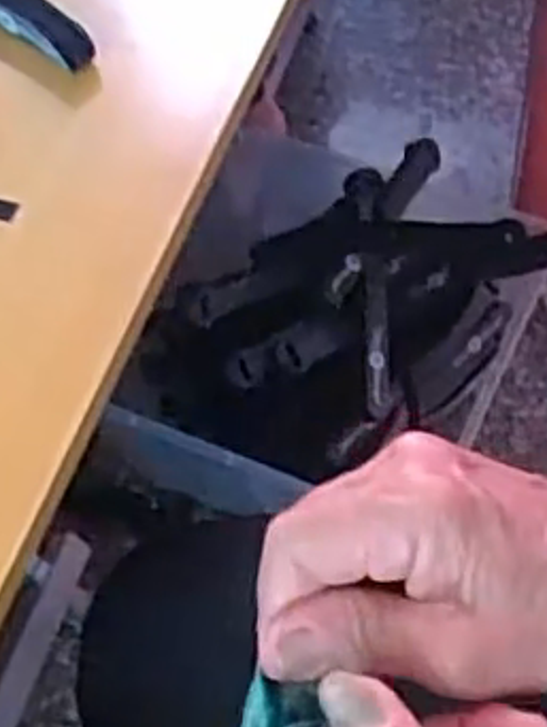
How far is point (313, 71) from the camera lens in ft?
3.925

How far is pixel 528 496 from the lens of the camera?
1.155ft

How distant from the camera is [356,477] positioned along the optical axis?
1.168 feet

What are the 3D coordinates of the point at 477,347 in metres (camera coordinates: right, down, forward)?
(0.163, -0.013, 0.940)

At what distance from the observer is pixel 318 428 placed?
0.863 m

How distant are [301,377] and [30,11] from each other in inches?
14.72

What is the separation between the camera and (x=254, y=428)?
898mm

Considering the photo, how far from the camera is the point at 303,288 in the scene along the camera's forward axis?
849 millimetres

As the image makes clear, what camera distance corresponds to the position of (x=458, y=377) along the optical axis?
94.3 cm

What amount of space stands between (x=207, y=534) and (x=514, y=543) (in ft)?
0.692

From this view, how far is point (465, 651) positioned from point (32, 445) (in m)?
0.186

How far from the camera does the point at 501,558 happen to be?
328 millimetres

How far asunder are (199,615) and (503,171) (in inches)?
29.14

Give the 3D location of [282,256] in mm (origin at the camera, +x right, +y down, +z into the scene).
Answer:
(7, -77, 845)

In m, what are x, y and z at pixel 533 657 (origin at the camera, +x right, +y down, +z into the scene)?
(0.073, 0.082, 0.333)

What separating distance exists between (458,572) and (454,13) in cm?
104.4

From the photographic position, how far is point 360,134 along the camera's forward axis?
3.937 feet
